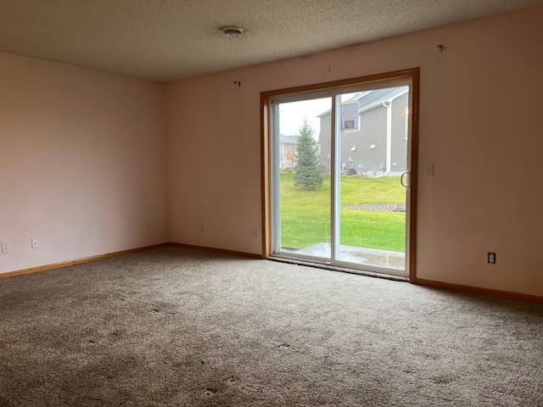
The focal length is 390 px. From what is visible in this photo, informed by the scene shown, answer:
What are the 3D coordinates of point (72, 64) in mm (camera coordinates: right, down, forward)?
(-2429, -1693, 4711)

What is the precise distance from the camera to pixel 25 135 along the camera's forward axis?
4336mm

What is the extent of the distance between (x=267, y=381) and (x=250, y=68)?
3.91 meters

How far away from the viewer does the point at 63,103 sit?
466 centimetres

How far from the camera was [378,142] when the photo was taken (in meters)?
4.10

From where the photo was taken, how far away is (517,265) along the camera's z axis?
3322mm

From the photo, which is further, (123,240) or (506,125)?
(123,240)

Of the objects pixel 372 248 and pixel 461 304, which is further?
pixel 372 248

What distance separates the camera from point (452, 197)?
361 cm

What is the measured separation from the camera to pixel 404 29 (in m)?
3.62

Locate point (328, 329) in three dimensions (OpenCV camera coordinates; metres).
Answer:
(0.41, 0.90, 2.77)

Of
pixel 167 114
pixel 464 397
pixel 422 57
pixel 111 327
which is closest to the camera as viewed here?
pixel 464 397

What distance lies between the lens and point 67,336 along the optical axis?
270 centimetres

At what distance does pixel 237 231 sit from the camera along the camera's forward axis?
5207mm

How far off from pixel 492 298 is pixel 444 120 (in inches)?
64.9

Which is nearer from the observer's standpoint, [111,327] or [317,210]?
[111,327]

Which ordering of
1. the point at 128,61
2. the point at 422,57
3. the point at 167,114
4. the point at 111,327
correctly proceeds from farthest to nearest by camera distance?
the point at 167,114
the point at 128,61
the point at 422,57
the point at 111,327

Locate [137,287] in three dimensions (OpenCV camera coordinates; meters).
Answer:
(-1.32, 0.83, 3.81)

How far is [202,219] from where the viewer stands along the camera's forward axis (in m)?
5.58

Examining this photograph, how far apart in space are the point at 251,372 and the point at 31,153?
3745 millimetres

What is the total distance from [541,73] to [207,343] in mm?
3339

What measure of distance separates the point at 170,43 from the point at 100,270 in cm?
264

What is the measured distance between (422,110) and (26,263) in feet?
15.0
